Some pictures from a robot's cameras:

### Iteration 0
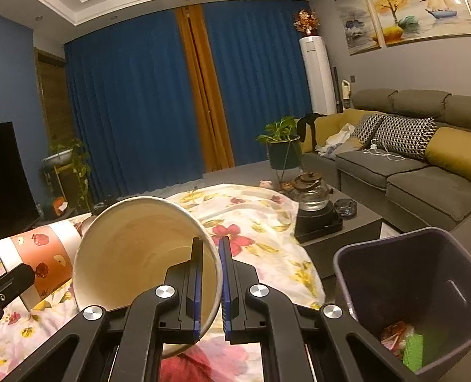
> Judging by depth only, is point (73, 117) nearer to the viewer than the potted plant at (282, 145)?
no
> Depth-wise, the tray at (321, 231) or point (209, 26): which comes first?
tray at (321, 231)
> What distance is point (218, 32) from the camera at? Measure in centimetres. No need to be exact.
260
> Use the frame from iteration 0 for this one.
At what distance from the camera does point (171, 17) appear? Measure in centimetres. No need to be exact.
243
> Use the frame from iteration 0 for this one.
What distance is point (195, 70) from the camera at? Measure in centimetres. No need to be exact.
271

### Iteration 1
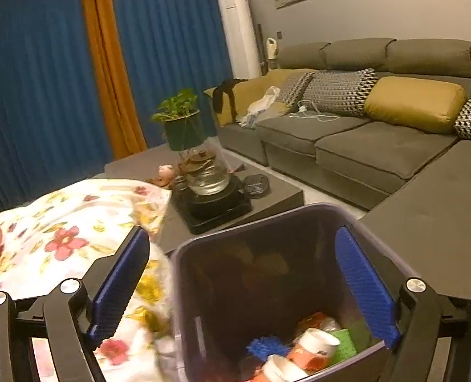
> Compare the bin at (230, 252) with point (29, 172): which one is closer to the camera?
bin at (230, 252)
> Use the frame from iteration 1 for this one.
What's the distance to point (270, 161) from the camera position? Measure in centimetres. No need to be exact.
196
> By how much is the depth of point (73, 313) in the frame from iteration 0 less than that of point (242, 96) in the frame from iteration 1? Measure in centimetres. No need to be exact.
227
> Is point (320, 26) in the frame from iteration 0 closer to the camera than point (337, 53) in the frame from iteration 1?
no
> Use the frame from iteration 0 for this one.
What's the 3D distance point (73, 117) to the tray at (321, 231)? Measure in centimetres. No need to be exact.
323
